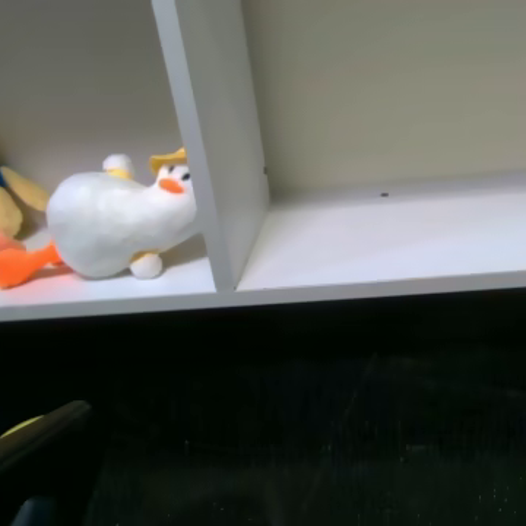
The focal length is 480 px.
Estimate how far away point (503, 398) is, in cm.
32.8
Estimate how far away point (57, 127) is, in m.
0.44
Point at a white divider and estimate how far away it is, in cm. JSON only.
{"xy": [202, 31], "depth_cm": 28.9}
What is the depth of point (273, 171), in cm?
47.3
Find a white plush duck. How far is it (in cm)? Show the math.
Location: (120, 219)
Opposite edges: (86, 173), (94, 277)
Apparent span = √((94 - 86)² + (277 - 173)²) = 104 px
Actual span ≈ 7.3 cm
Distance from the camera = focal length × actual span / apparent span = 480 × 7.3 / 104 = 33.7 cm
